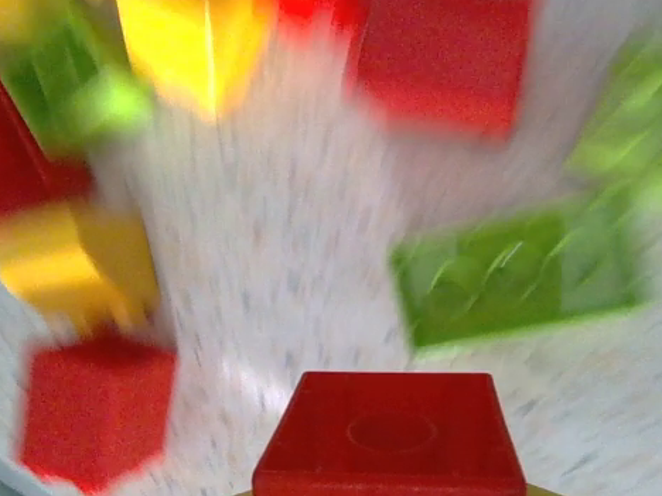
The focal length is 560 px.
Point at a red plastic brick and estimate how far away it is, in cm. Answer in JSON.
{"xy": [388, 483], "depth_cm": 6.1}
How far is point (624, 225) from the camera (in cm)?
15.1
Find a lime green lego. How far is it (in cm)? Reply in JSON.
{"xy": [558, 264], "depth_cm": 14.5}
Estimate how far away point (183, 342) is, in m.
0.185
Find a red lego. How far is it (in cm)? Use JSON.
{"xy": [439, 57], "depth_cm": 12.7}
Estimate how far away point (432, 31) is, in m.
0.126
